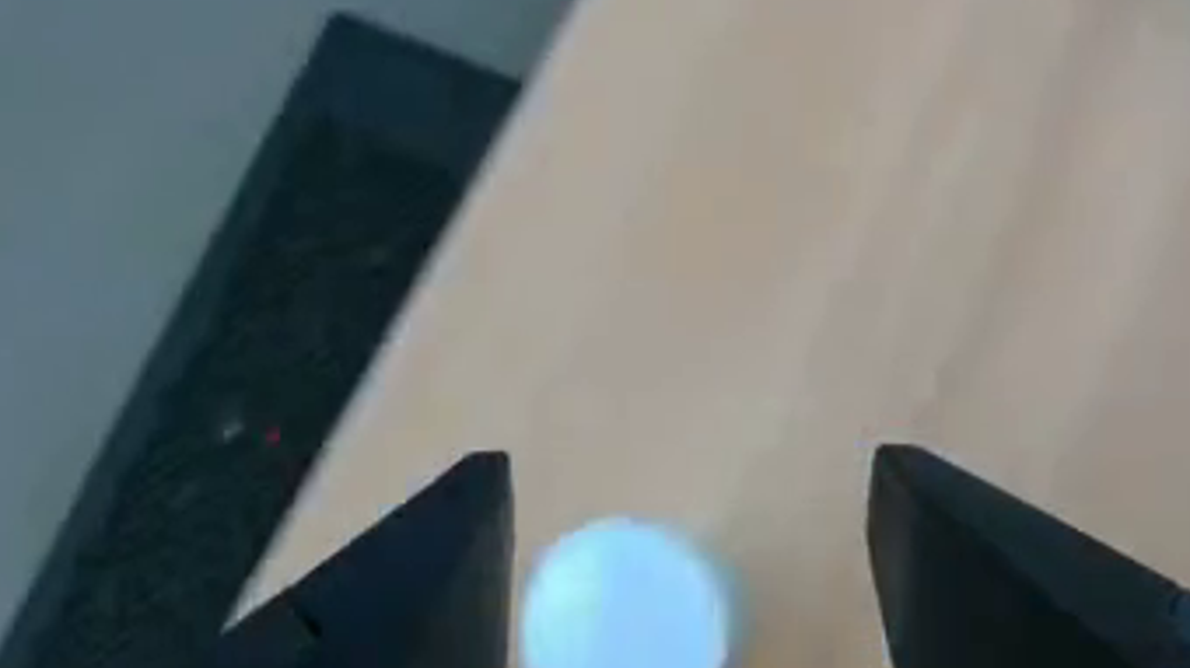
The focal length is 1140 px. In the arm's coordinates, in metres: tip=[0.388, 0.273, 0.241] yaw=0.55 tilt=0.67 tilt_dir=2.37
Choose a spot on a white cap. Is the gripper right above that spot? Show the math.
White cap: pixel (624, 606)
Going straight down, the gripper lands at: (753, 569)
Gap right in the image ≈ -0.013 m
Gap up in the image ≈ -0.007 m
Image right, in the arm's axes = (cos(yaw), sin(yaw)) = (cos(0.55), sin(0.55)) = (0.853, 0.523)
Image up, in the arm's axes = (-sin(yaw), cos(yaw)) = (-0.523, 0.853)
Move = gap right × image right + gap up × image up = -0.013 × (0.853, 0.523) + (-0.007) × (-0.523, 0.853) = (-0.007, -0.013) m
Target = tip + move = (0.388, 0.273) + (-0.007, -0.013) = (0.381, 0.260) m
Distance to move = √((-0.007)² + (-0.013)²) = 0.015 m
Lined up (within 0.02 m)? 0.015 < 0.02, so yes
